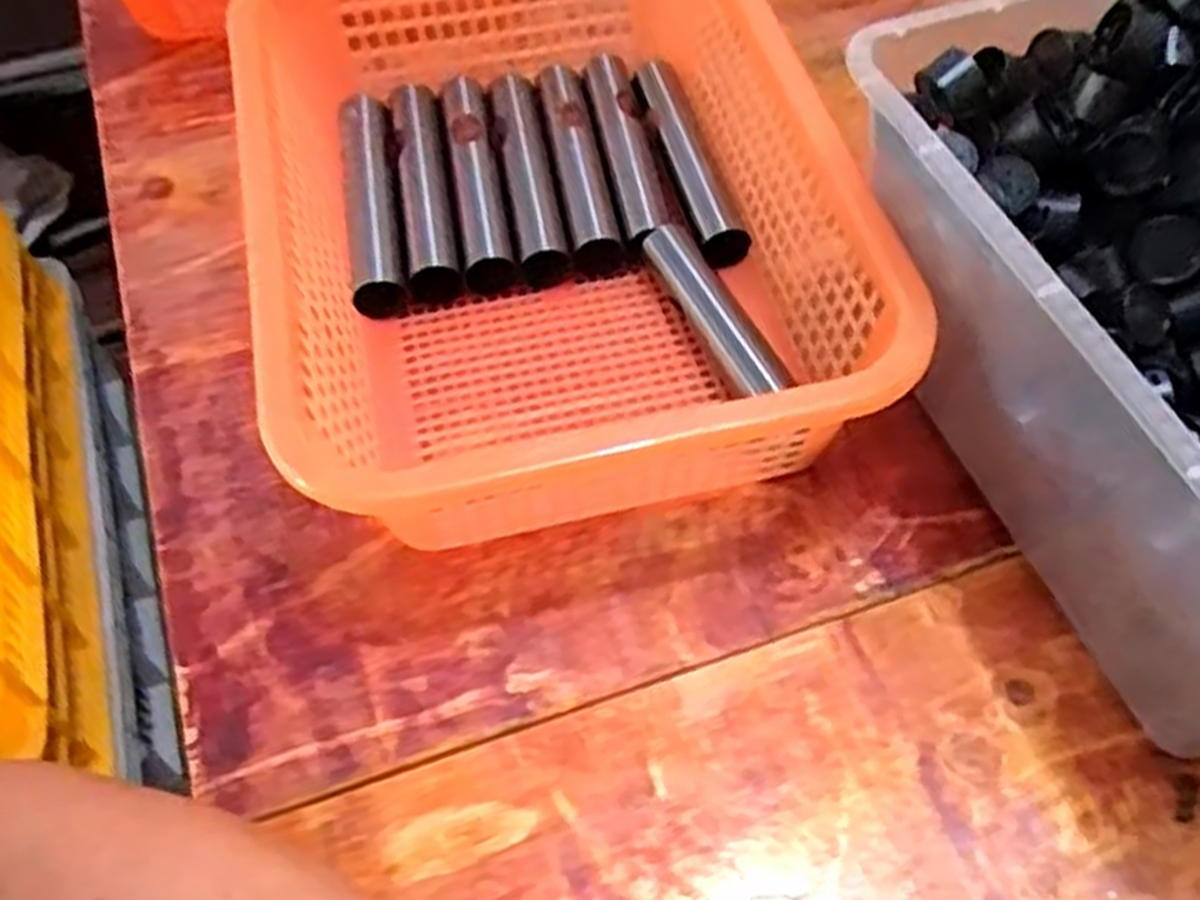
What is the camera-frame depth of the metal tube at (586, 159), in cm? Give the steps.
Opposite edges: (553, 65), (605, 272)
Real size across the view: about 11.2 cm
Size in pixels = sqrt((605 - 553)^2 + (272 - 65)^2) = 213 px
Focal length: about 1050 px
Depth = focal length * real size / size in pixels = 1050 * 11.2 / 213 = 55.2 cm
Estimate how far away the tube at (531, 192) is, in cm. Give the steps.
Opposite edges: (508, 74), (548, 285)
Real size across the view: about 11.1 cm
Size in pixels = sqrt((548 - 508)^2 + (285 - 74)^2) = 215 px
Depth = focal length * real size / size in pixels = 1050 * 11.1 / 215 = 54.2 cm
